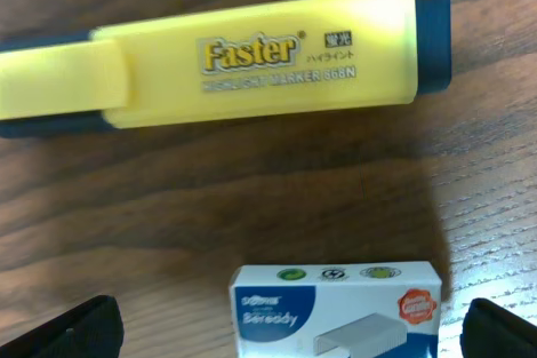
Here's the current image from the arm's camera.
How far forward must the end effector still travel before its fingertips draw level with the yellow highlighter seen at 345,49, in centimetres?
1.7 cm
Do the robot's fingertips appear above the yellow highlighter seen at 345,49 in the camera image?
no
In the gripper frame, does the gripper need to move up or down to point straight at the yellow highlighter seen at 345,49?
up
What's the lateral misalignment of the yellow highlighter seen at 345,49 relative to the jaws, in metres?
right 0.014 m
